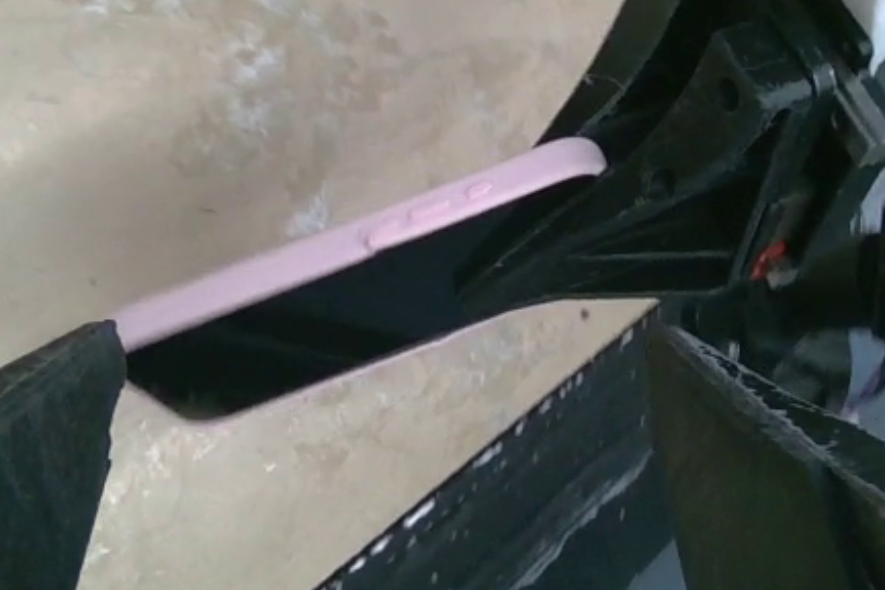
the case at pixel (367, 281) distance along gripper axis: 58 millimeters.
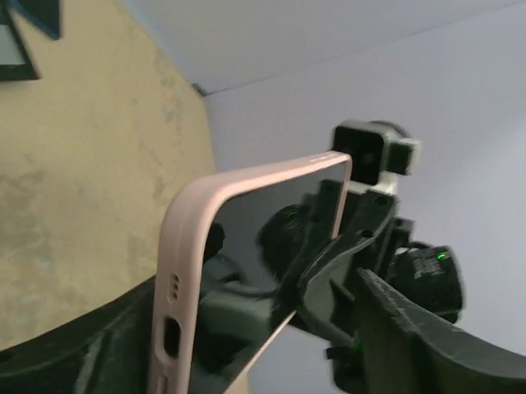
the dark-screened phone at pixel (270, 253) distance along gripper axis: 7 millimeters.
